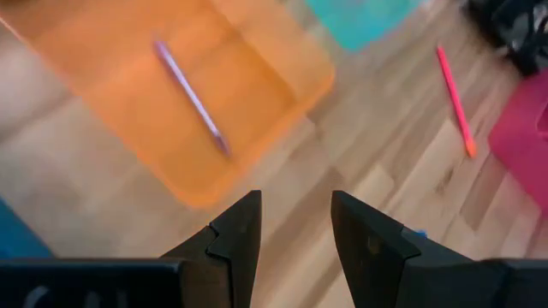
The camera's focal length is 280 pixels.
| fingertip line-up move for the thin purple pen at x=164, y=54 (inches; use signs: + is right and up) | -4.9, +2.3 |
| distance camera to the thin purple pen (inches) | 11.1 |
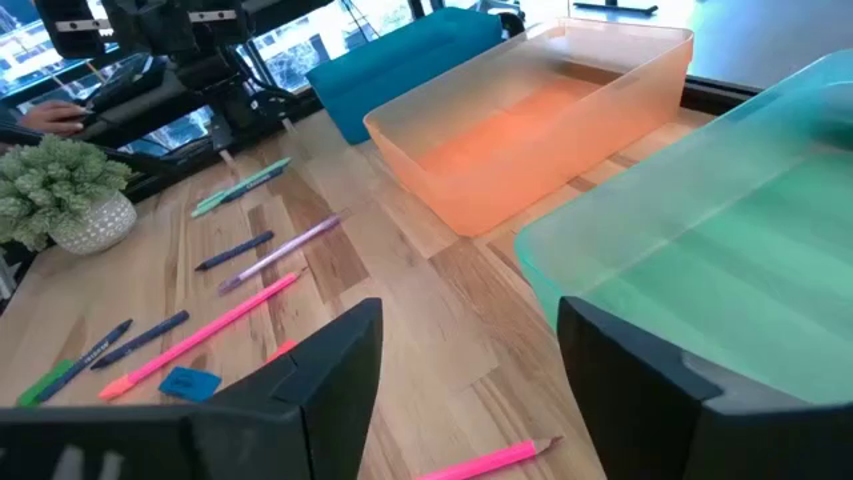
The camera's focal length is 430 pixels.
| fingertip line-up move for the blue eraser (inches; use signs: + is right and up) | -7.6, -6.2 |
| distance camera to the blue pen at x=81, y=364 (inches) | 15.1 |
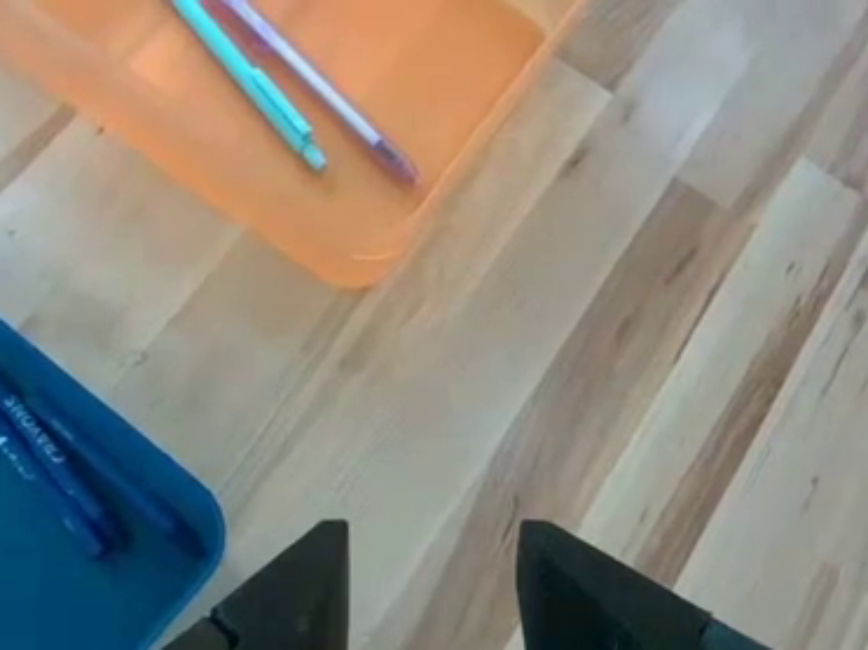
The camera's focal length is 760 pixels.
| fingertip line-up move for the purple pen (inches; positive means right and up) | -2.3, +4.0 |
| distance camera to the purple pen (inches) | 12.9 |
